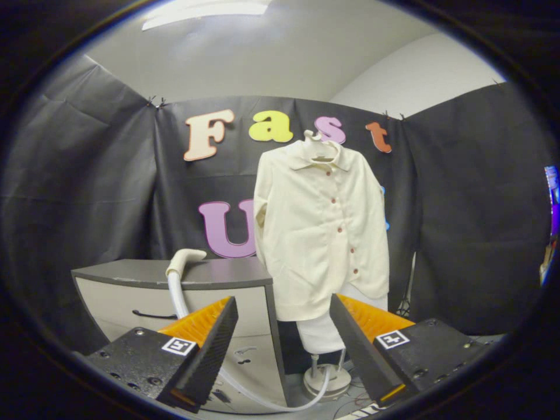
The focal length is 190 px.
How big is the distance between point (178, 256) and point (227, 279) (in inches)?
5.66

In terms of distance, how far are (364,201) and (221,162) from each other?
65.9 cm

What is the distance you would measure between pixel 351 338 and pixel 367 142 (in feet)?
4.12

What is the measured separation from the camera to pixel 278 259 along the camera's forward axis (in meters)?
0.50

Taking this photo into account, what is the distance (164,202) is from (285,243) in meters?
0.61

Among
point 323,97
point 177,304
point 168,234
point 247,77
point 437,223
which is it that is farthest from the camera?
point 323,97

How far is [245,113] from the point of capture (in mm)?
915

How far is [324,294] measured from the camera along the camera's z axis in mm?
482

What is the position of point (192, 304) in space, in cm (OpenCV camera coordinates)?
(-17.5, 21.1, 30.4)

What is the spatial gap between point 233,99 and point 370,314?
1.20 metres

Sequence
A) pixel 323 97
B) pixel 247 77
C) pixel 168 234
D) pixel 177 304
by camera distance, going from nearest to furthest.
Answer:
pixel 177 304, pixel 168 234, pixel 247 77, pixel 323 97

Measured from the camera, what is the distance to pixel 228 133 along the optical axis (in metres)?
0.88

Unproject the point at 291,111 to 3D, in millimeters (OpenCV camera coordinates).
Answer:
(66, -667, 982)

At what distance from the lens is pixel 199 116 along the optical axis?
2.728ft

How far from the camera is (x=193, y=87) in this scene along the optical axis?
4.913 feet

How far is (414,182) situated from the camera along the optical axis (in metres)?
1.06

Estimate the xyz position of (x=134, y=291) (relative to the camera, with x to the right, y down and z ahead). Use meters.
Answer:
(-0.308, 0.190, 0.276)

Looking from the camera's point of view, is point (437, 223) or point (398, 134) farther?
point (398, 134)

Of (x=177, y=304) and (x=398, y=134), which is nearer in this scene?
(x=177, y=304)

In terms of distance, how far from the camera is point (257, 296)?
33.8cm

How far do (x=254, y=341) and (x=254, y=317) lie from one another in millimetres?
90

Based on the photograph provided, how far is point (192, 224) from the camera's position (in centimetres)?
81.9

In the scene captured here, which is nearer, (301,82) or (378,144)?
(378,144)
